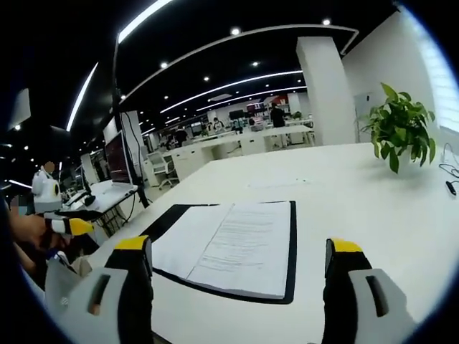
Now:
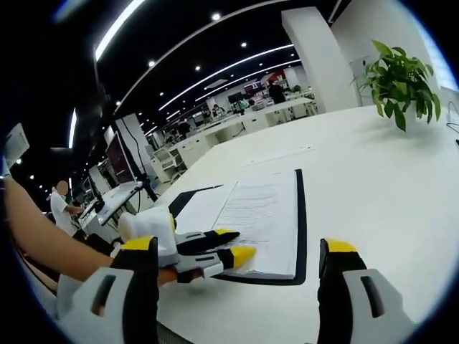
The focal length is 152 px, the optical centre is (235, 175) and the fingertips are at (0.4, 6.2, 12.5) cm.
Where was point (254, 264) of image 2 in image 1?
[247, 283]
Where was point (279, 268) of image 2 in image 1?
[270, 289]
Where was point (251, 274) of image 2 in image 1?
[244, 292]
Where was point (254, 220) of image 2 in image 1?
[249, 243]
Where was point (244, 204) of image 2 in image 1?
[239, 227]
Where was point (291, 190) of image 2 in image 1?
[285, 220]
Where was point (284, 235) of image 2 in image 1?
[276, 260]
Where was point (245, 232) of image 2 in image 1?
[240, 253]
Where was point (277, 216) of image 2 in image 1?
[270, 242]
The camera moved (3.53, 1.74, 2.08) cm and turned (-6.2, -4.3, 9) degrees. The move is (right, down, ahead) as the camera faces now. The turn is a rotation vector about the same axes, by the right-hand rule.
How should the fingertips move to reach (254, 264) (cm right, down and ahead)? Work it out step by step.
In image 1: (247, 283)
Lens distortion: too large to triangulate
Depth by eye ≈ 20.3 cm
Right of the camera ≈ 3.0 cm
Down from the camera ≈ 13.7 cm
From the fingertips = (right, down, depth) - fingertips = (3.0, 13.7, 20.3) - (0.4, 6.2, 12.5) = (2.6, 7.5, 7.8) cm
Between the fingers? no
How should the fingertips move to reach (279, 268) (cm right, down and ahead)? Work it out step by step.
In image 1: (270, 289)
Lens distortion: too large to triangulate
Depth by eye ≈ 18.0 cm
Right of the camera ≈ 6.2 cm
Down from the camera ≈ 13.2 cm
From the fingertips = (right, down, depth) - fingertips = (6.2, 13.2, 18.0) - (0.4, 6.2, 12.5) = (5.8, 7.0, 5.5) cm
Between the fingers? no
